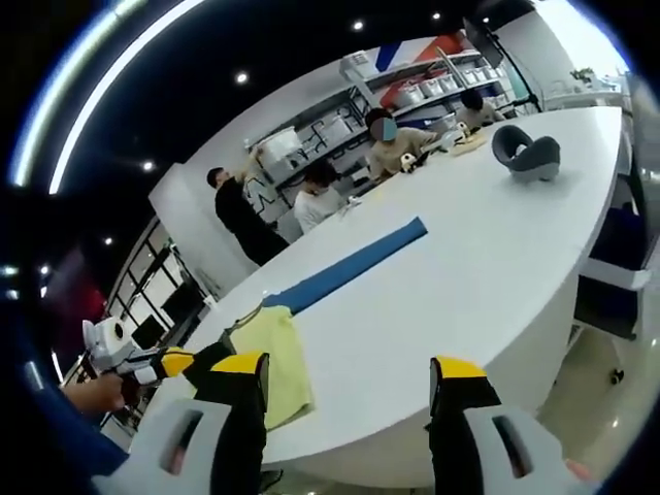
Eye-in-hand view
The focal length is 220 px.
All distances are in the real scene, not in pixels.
Q: How far is the point at column 314, row 394 located from the point at column 282, row 414?
A: 5.0 cm
Q: Quick one: the point at column 485, row 393 or the point at column 290, row 318, which is farther out from the camera?
A: That's the point at column 290, row 318.
Q: What's the camera's distance to the point at column 282, row 414?
A: Its depth is about 20.9 cm.
Q: Let me know the depth of the point at column 399, row 424.
A: About 14.2 cm from the camera.
Q: how far apart the point at column 485, row 393 and the point at column 399, row 424
A: Roughly 12.0 cm in a straight line.
